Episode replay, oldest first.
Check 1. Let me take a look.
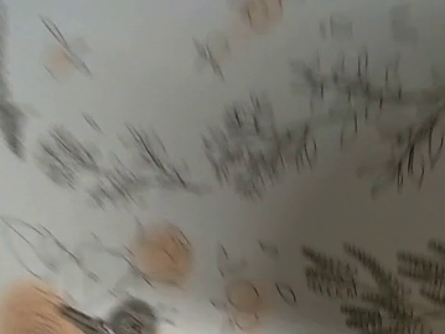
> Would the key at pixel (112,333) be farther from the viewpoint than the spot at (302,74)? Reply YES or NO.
YES.
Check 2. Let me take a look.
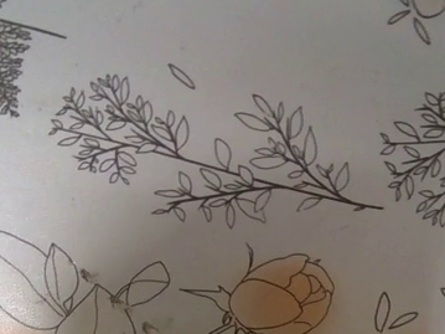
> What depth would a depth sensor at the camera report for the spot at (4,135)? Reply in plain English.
It's roughly 8.6 centimeters from the lens.
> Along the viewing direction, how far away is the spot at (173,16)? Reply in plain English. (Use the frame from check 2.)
I'd say 8.5 centimeters.
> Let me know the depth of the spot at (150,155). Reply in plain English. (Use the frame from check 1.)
That's 13.6 centimeters.
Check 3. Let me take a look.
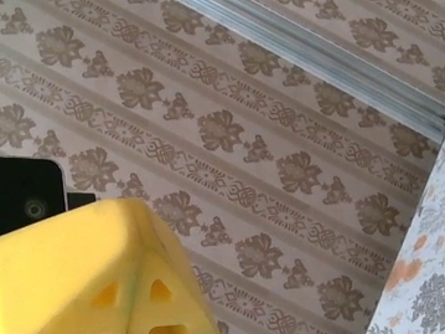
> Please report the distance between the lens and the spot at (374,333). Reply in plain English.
About 58.2 centimeters from the camera.
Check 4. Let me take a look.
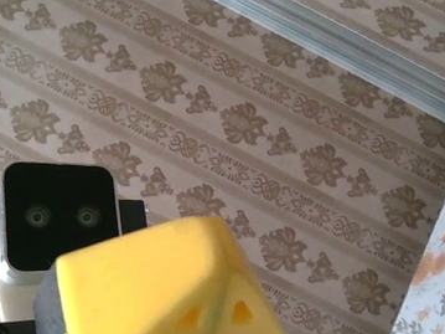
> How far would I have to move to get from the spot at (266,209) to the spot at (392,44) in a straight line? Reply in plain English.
Around 30.8 centimeters.
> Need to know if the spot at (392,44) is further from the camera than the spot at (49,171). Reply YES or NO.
YES.
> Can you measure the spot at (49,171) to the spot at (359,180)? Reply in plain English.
Straight line: 62.0 centimeters.
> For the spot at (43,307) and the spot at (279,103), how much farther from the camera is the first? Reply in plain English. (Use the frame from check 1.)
3.1 centimeters more distance.
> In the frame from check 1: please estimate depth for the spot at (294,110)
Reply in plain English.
The depth is 12.0 centimeters.
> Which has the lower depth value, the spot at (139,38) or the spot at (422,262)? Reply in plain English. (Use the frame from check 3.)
The spot at (422,262) is closer.
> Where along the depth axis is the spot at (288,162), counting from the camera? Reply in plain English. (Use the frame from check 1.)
Maybe 12.1 centimeters.
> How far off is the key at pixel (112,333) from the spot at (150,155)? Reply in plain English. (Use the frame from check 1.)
Estimated: 5.5 centimeters.
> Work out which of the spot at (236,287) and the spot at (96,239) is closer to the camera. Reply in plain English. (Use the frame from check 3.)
Looks like the spot at (96,239).
